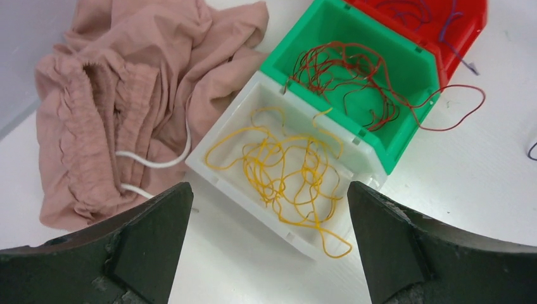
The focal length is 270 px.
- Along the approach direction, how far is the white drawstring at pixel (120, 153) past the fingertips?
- 10.4 centimetres from the fingertips.
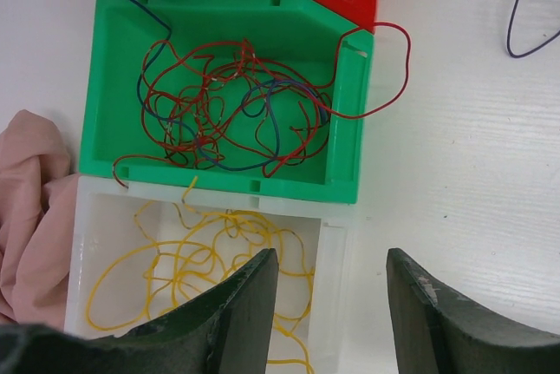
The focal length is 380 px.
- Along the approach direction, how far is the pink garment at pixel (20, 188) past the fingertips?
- 11.9 centimetres from the fingertips.
